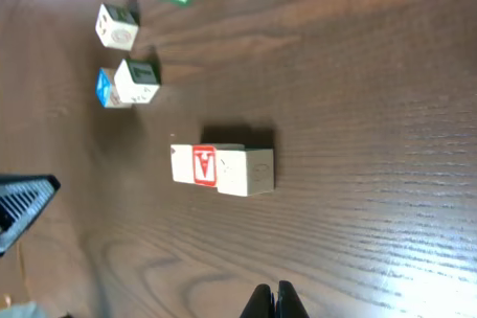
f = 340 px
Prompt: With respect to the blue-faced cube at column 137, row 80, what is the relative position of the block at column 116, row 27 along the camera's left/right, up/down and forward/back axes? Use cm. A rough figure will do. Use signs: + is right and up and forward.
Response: [-3, 6, 2]

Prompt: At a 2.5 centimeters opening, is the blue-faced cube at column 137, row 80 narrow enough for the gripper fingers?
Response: no

